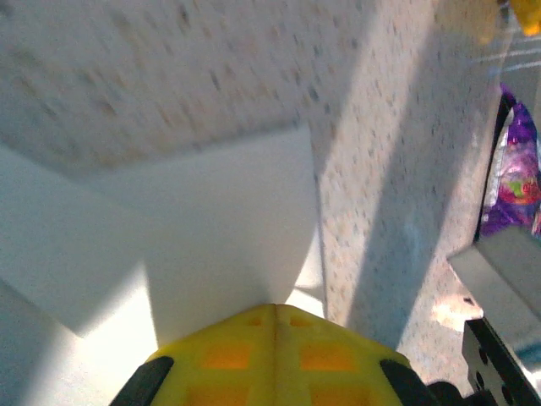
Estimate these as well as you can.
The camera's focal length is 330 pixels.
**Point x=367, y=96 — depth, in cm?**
12.1 cm

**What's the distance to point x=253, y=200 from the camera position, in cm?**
8.8 cm

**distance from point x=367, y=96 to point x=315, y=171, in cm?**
3.9 cm

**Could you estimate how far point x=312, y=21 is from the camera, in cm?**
9.5 cm

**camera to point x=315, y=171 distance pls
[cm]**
10.5 cm

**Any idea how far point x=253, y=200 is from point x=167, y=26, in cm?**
4.4 cm

